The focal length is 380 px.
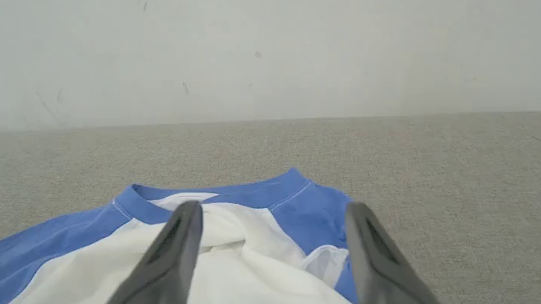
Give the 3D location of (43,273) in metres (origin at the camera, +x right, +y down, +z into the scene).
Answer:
(-0.160, 0.086, 0.257)

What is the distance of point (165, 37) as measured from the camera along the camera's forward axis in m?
0.584

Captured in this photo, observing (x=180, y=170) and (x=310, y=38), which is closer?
(x=180, y=170)

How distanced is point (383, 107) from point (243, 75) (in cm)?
22.1

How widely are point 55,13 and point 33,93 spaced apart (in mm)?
162

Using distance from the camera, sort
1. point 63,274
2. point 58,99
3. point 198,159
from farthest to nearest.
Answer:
point 58,99, point 198,159, point 63,274

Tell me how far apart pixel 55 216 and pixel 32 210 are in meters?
0.029

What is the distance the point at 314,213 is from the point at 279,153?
12.4 cm

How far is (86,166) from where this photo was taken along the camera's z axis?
40.8 centimetres

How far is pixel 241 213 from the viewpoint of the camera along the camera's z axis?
0.277m

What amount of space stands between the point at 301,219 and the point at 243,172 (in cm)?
10.2

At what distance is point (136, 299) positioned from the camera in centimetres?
7.6

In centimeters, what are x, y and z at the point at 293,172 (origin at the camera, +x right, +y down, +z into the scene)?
(2.0, 1.8, 32.6)

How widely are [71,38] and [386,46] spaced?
476 millimetres

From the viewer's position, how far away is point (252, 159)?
38.7 cm

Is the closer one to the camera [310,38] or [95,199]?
[95,199]

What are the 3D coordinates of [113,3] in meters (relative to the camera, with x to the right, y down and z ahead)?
(-0.226, -0.213, 0.568)

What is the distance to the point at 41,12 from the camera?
1.941ft

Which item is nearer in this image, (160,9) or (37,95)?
(160,9)

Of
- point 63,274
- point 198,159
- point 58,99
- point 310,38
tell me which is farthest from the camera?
point 58,99

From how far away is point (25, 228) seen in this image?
12.68 inches

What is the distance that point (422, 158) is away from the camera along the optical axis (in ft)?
1.182

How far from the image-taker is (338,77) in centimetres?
57.5
